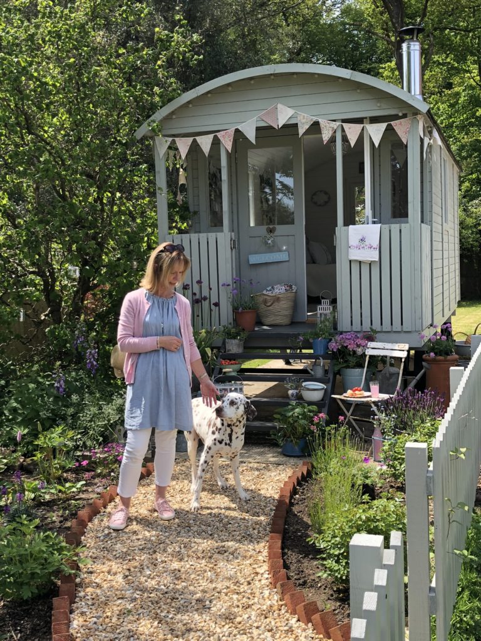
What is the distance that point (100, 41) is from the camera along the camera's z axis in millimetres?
8109

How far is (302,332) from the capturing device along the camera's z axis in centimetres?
771

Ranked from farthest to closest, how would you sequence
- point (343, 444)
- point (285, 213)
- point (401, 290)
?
point (285, 213), point (401, 290), point (343, 444)

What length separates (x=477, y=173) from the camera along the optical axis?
73.8ft

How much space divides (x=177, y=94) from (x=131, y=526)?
5.83 meters

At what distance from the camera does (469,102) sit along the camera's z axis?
69.2ft

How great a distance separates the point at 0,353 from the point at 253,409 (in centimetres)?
471

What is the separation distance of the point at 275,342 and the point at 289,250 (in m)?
1.54

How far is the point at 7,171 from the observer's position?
7754 millimetres

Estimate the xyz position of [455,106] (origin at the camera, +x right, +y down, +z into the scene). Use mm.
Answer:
(7116, -7096, 21938)

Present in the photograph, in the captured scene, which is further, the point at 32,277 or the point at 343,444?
the point at 32,277

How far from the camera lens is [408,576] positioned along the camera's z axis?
246cm

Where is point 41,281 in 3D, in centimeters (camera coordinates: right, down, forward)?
(-251, -49, 831)

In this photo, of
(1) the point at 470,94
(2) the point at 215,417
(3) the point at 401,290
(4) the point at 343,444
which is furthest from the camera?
(1) the point at 470,94

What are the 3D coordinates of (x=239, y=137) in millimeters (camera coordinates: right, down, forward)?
(-12, -2402, 8672)

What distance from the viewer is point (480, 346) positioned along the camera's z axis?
5.18 meters

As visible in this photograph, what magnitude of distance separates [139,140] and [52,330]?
2.71m

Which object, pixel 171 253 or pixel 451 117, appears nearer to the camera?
pixel 171 253

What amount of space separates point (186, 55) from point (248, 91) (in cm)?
124

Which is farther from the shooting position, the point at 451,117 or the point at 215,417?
the point at 451,117

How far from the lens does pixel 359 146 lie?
1026 cm

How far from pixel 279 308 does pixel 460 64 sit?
17.1 m

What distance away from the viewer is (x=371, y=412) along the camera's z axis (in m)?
7.66
